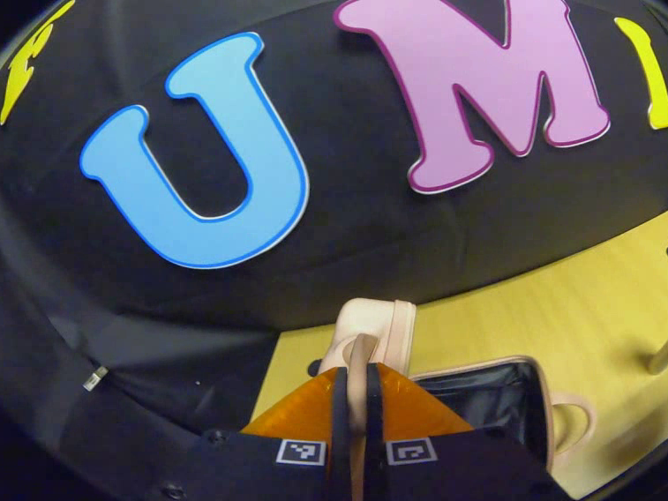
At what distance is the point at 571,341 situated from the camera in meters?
0.33

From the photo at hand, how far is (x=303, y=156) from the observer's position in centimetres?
33.0

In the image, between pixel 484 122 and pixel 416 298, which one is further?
pixel 416 298

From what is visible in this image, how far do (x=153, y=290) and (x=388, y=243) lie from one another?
0.47 m

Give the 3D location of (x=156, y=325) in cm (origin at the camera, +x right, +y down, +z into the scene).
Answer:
(-42.5, 20.7, 55.8)

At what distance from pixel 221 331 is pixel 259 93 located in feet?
1.86

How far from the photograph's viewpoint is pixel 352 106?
0.29 meters

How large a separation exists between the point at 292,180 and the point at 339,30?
223 millimetres

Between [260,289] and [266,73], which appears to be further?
[260,289]

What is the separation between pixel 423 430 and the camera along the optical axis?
0.224 ft

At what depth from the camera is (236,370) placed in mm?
688

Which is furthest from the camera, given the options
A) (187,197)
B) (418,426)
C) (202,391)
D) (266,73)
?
(202,391)

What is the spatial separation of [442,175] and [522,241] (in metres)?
0.22

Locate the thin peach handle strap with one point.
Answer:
(361, 347)

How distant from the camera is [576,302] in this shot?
0.38 meters

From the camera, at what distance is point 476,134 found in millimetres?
304

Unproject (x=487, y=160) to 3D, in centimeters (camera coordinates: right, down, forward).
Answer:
(20.7, -13.8, 32.3)

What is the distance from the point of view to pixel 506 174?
33.8 centimetres
